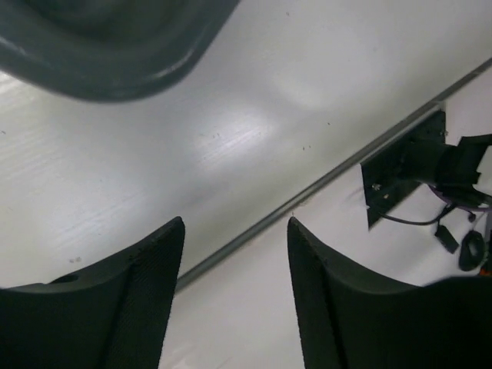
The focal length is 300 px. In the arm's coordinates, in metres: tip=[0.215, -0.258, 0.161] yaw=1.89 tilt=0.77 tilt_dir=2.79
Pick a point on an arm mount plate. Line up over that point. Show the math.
Arm mount plate: at (384, 173)
Where the gripper would land: (154, 162)
Error right in the image ≈ 0.334 m
Error up in the image ≈ -0.053 m
Image right, in the arm's axes = (cos(yaw), sin(yaw)) = (cos(1.89), sin(1.89)) = (-0.314, 0.949)
Image up, in the arm's axes = (-sin(yaw), cos(yaw)) = (-0.949, -0.314)
Move = error right · image right + error up · image up = 0.334 · (-0.314, 0.949) + (-0.053) · (-0.949, -0.314) = (-0.055, 0.334) m
Goal = tip + move = (0.215, -0.258) + (-0.055, 0.334) = (0.160, 0.076) m
Distance to move = √((-0.055)² + 0.334²) = 0.338 m
Lined up already (within 0.02 m)? 0.338 ≥ 0.02, so no
